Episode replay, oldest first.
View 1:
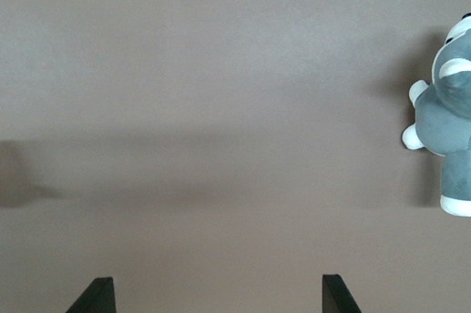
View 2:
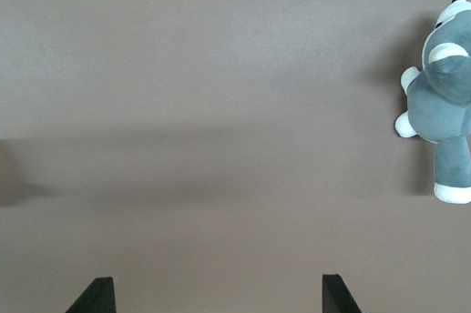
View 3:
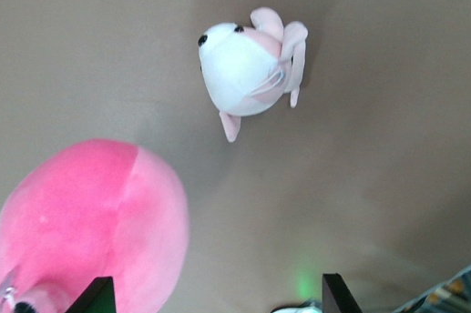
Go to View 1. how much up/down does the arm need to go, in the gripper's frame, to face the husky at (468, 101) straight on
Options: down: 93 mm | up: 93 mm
up: 93 mm
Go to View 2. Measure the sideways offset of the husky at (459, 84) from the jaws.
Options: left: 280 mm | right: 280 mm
right: 280 mm
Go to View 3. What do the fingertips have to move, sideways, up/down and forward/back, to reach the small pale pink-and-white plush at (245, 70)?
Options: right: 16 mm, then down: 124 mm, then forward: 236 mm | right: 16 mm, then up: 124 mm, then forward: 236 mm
right: 16 mm, then up: 124 mm, then forward: 236 mm
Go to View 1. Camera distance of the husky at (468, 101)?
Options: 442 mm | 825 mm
442 mm
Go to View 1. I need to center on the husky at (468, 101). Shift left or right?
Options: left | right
right
